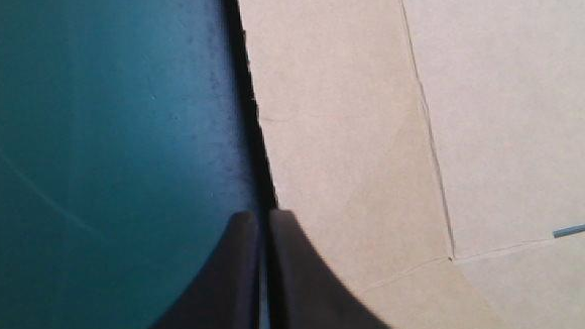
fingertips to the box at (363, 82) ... 15.7 centimetres
